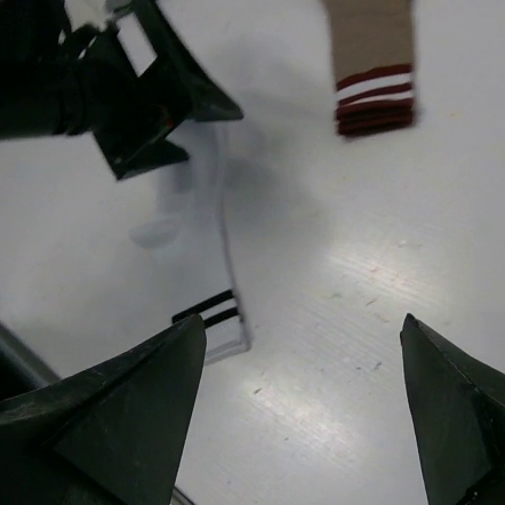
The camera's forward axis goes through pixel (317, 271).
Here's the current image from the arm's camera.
Identify the striped cuff and give its position relative to the camera as x, y, z in cm, using the axes x right, y down, z forward.
=> (5.2, -15.5, 40.4)
The camera defines the axes x right, y down, z forward. What's the position of the sock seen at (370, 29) relative to it in cm?
=> (5.1, -23.5, 43.2)
